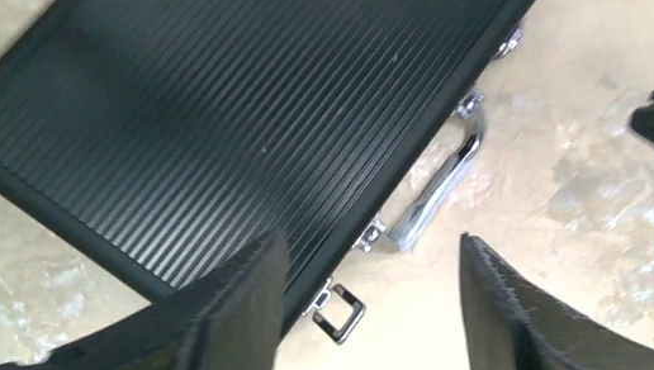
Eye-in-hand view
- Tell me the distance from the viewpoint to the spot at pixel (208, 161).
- 29.7 cm.
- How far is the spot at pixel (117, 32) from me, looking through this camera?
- 29.5 cm.
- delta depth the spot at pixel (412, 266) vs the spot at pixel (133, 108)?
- 6.9 cm.
